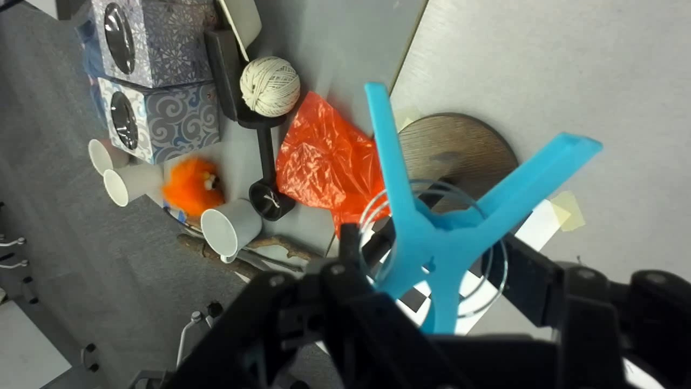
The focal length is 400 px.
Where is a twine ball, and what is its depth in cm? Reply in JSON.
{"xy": [270, 80], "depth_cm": 52.0}
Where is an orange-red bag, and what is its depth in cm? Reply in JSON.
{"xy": [327, 161], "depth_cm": 56.5}
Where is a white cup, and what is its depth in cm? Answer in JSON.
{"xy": [231, 222], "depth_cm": 67.2}
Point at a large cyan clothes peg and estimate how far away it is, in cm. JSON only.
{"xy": [442, 241], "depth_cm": 15.4}
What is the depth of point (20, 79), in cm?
295.6
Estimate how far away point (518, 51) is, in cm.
41.1
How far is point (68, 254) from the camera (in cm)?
371.0
